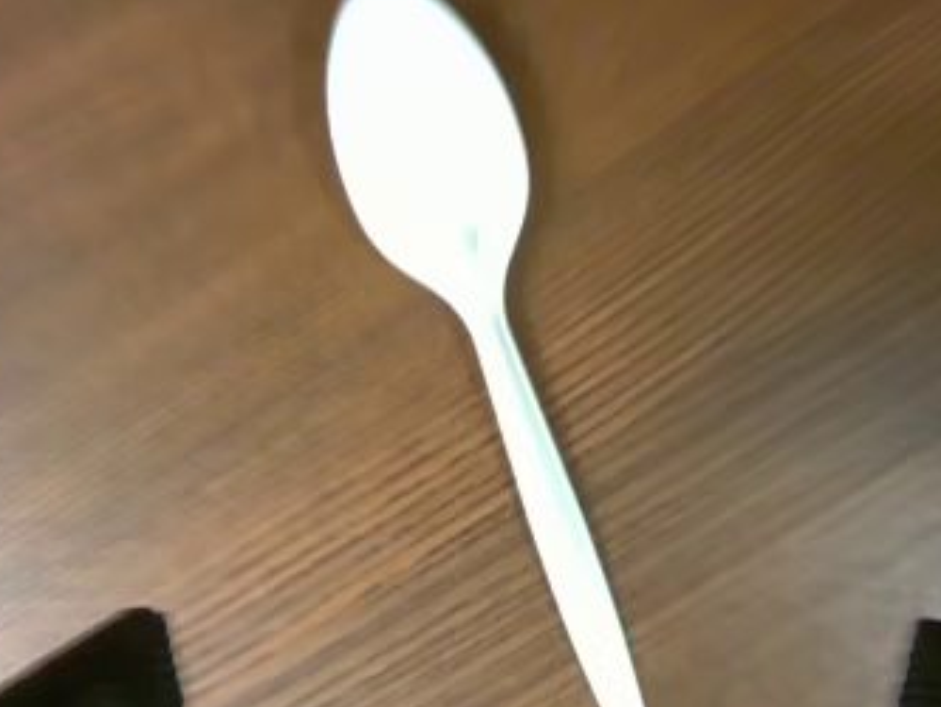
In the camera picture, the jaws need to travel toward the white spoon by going up.
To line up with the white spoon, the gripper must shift left.
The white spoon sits eighteen centimetres from the camera.
